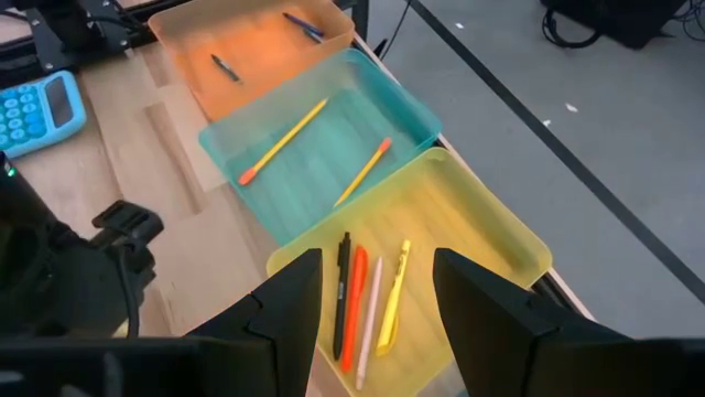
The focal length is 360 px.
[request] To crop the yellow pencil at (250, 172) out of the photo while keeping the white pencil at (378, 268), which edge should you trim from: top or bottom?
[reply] Top
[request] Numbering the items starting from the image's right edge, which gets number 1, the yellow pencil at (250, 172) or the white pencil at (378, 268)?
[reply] The white pencil
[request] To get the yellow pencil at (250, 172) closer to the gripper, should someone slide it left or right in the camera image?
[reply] Right
